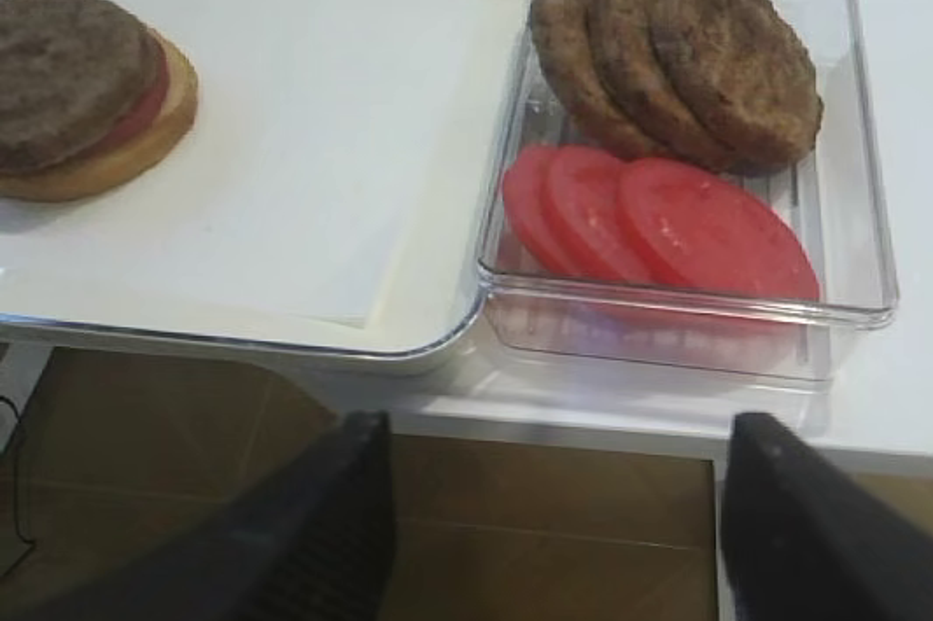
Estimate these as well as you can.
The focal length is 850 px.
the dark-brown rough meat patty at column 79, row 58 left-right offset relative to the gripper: left: 7.3 in
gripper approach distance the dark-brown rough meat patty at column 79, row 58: 9.5 in
